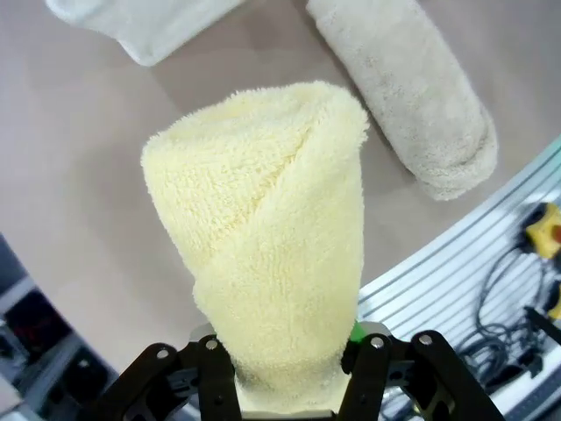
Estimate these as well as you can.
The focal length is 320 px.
What's the distance from my viewpoint to the spot at pixel 323,353 (inches)? Digits only. -> 4.2
What's the distance from my viewpoint to the spot at pixel 387,348 (inches)? Digits only. -> 4.0
What's the distance from my viewpoint to the spot at pixel 351,269 (inches)? Digits only. -> 4.0
What's the distance from my viewpoint to the spot at pixel 358,17 (inches)? Digits only. -> 8.1
What's the distance from my viewpoint to the spot at pixel 178,111 (inches)? Digits only. -> 11.4
What's the distance from my viewpoint to the spot at pixel 395,120 (inches)? Digits only. -> 9.4
How far are the spot at pixel 178,111 and the spot at pixel 323,353 from each other (inches)? Digits only. -> 10.4
